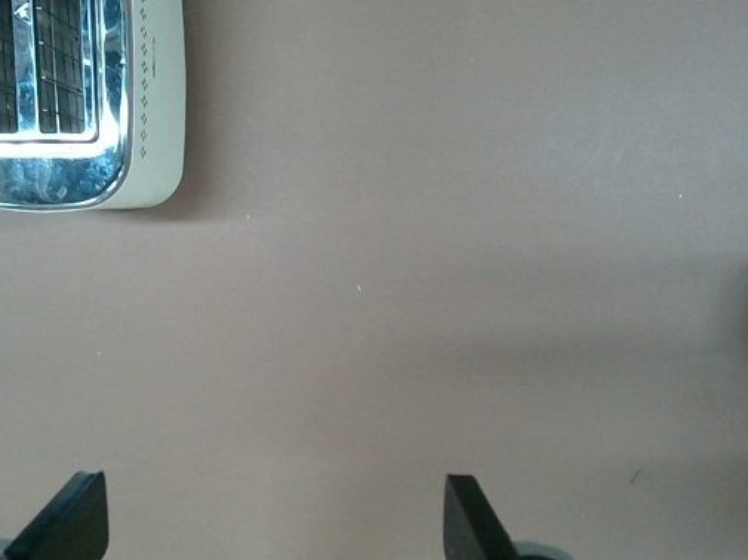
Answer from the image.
the toaster side relative to gripper (left/right) - left
end effector approach offset of the toaster - 0.31 m
the toaster vertical displacement from gripper boresight, wrist camera - up by 0.24 m
